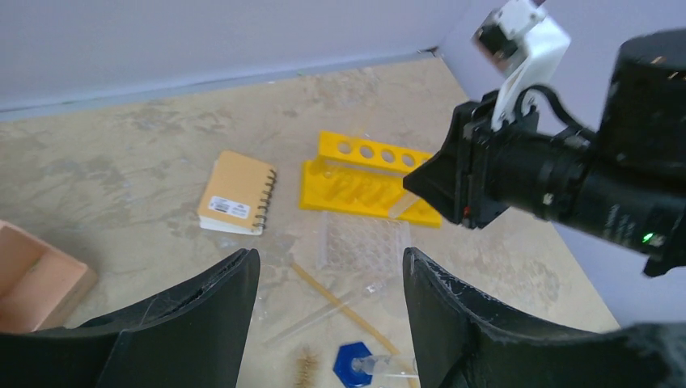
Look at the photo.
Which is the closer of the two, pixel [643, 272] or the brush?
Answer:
pixel [643, 272]
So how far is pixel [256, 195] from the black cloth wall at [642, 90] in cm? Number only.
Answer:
not in view
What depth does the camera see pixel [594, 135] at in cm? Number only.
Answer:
19.5
